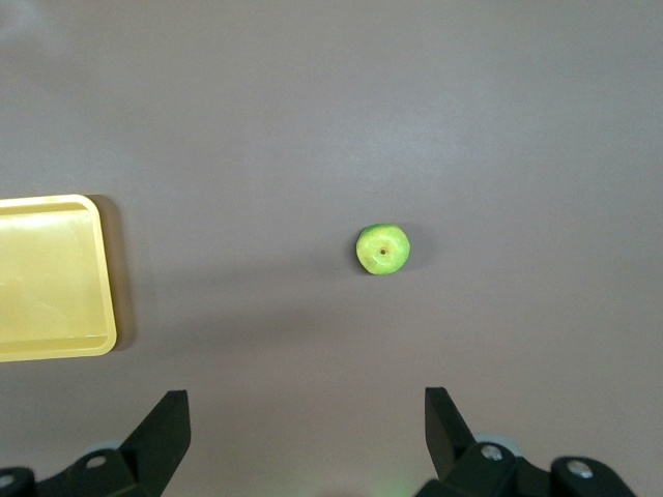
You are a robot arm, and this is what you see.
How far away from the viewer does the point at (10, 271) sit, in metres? Roughly 0.66 m.
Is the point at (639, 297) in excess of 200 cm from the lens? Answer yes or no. No.
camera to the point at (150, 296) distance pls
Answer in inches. Maybe 26 in.
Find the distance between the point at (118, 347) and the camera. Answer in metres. Depth: 0.68 m.
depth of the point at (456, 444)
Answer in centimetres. It's 11 cm away.
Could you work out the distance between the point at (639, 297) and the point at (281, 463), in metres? It comes to 0.67 m.
